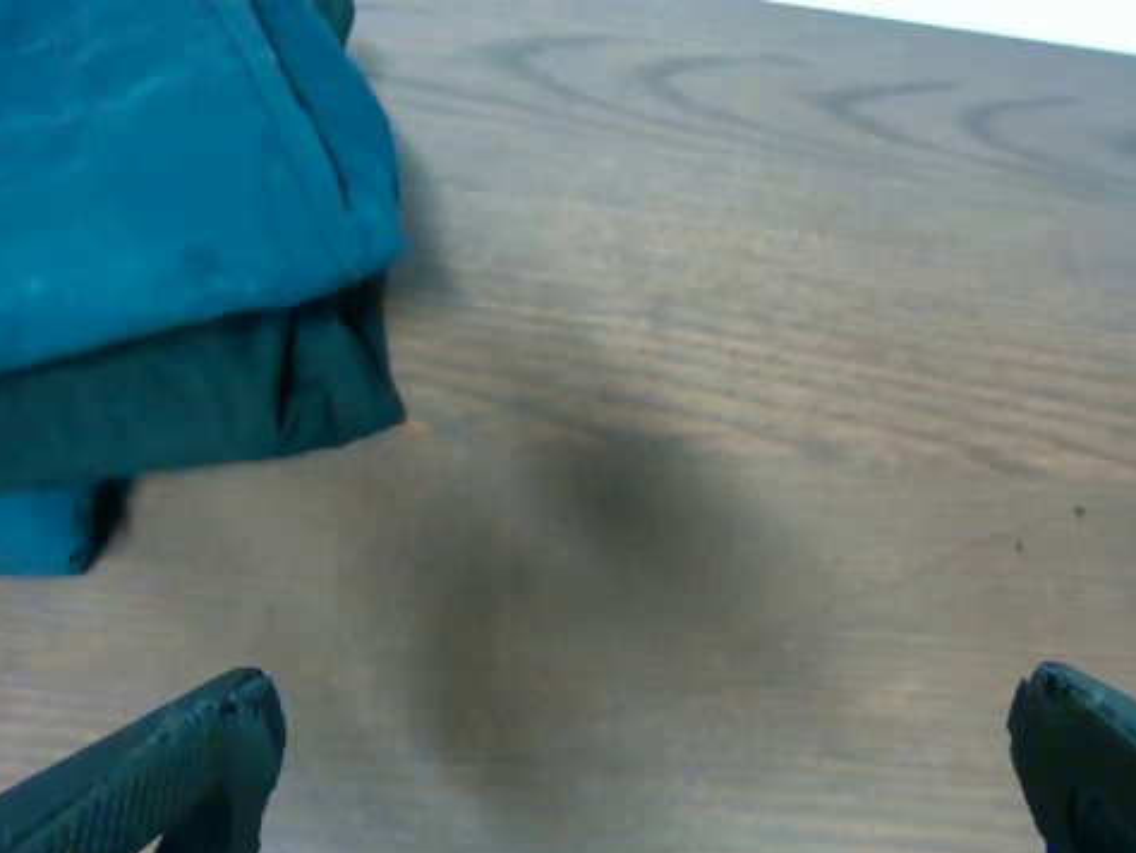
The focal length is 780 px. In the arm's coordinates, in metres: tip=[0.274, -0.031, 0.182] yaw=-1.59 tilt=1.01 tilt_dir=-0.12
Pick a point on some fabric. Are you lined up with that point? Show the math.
Fabric: at (173, 118)
Where the gripper would land, going straight down: (553, 828)
Offset right in the image ≈ -0.139 m
Offset up in the image ≈ 0.186 m
Image right, in the arm's axes = (cos(yaw), sin(yaw)) = (cos(-1.59), sin(-1.59)) = (-0.019, -1.000)
Image up, in the arm's axes = (-sin(yaw), cos(yaw)) = (1.000, -0.019)
Move = offset right × image right + offset up × image up = -0.139 × (-0.019, -1.000) + 0.186 × (1.000, -0.019) = (0.189, 0.135) m
New position = tip + move = (0.274, -0.031) + (0.189, 0.135) = (0.463, 0.104) m
Length of the move = √(0.189² + 0.135²) = 0.232 m
Lined up (within 0.02 m)? 0.232 ≥ 0.02, so no
